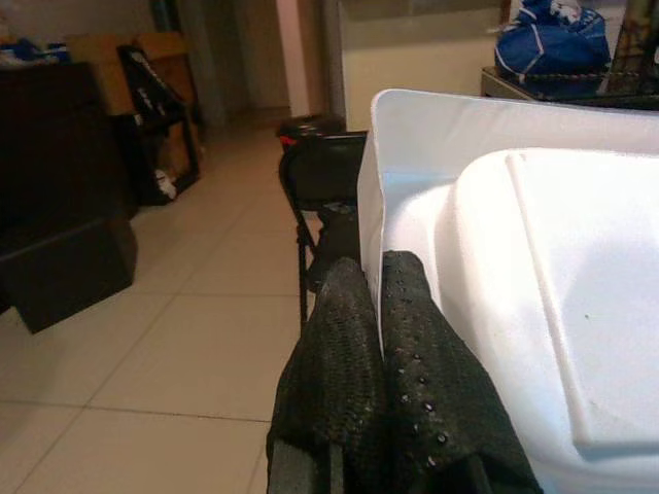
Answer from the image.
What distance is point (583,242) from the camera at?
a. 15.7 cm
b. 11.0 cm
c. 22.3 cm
b. 11.0 cm
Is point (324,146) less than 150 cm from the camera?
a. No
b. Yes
b. Yes
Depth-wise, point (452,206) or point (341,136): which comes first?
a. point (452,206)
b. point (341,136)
a. point (452,206)
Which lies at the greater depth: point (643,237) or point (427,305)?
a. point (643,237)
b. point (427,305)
a. point (643,237)
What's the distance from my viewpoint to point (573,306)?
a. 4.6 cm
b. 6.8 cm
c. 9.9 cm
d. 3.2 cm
c. 9.9 cm
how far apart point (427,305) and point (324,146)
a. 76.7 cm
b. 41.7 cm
a. 76.7 cm
